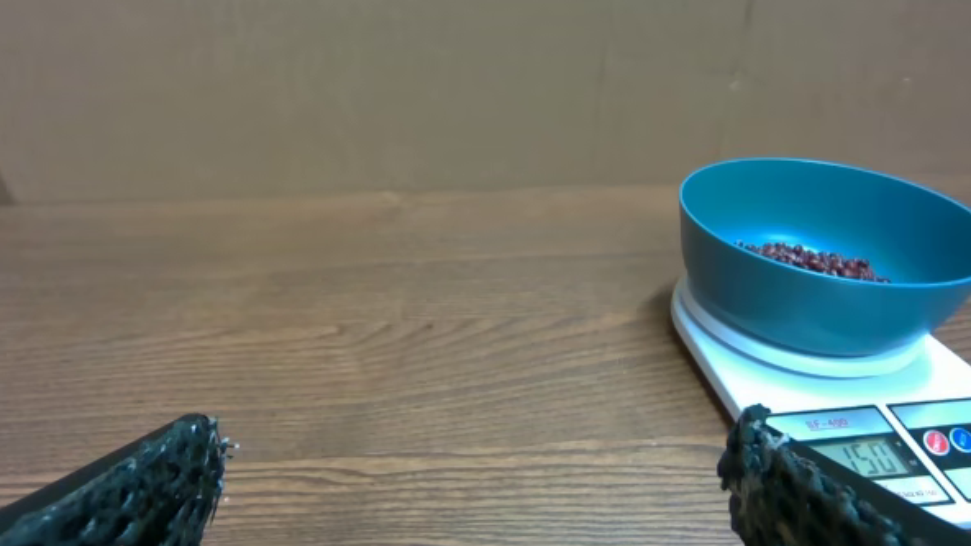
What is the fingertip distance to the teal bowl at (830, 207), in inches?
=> 15.4 in
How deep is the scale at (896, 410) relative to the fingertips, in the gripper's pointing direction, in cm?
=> 15.2 cm
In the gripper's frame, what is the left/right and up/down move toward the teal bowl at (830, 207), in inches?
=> right by 10.0 in; down by 2.5 in
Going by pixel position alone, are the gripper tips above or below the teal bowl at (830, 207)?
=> below
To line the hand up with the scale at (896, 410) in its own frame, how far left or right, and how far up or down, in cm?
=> right by 22.8 cm; down by 13.0 cm
